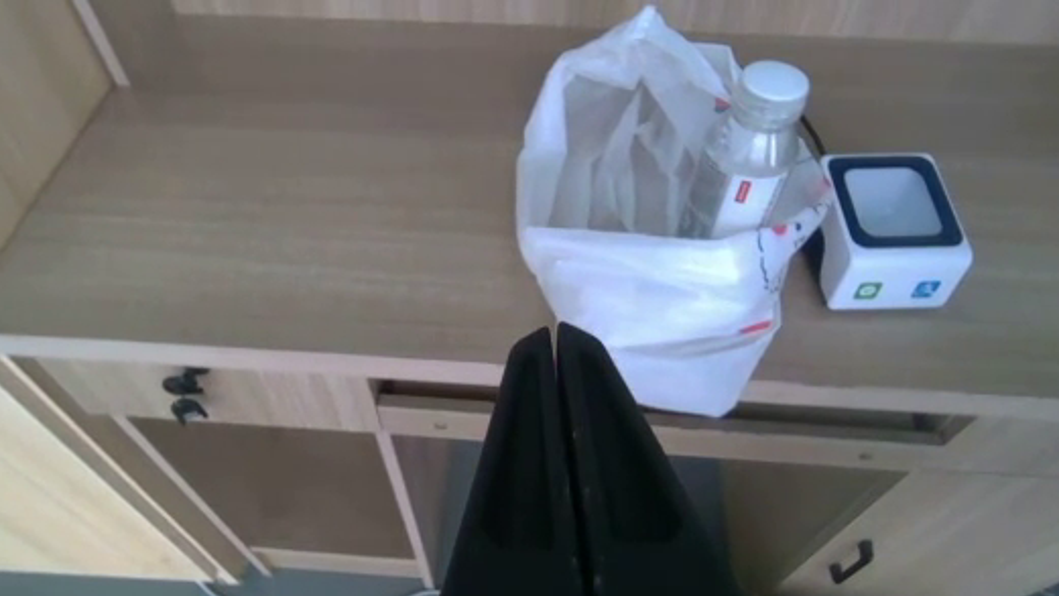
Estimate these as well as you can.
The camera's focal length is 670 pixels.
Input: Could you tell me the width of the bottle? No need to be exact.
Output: Roughly 5 cm.
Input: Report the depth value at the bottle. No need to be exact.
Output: Roughly 36 cm.
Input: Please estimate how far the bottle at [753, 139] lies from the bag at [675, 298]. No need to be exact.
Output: Roughly 10 cm.
